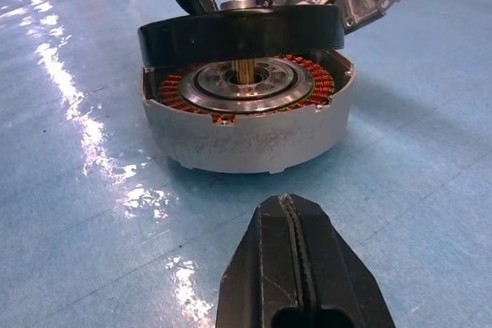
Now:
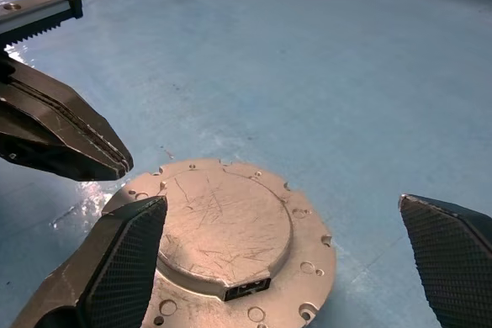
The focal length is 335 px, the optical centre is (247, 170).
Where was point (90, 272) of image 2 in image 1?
on the gripper
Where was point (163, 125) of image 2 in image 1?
hidden
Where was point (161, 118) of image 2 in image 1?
hidden
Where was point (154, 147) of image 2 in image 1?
hidden
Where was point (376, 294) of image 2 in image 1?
[407, 149]
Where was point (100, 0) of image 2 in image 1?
out of view
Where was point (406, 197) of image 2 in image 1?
on the gripper
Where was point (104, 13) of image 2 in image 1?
out of view
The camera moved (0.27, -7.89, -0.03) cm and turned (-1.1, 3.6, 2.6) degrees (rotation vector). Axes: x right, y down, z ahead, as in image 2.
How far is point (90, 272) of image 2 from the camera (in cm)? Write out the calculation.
Same point in image 1: it moves with the camera, so can't triangulate
Estimated depth ≈ 6.4 cm
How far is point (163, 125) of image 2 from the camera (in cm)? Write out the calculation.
Same point in image 1: hidden, so can't triangulate
Estimated depth ≈ 26.8 cm
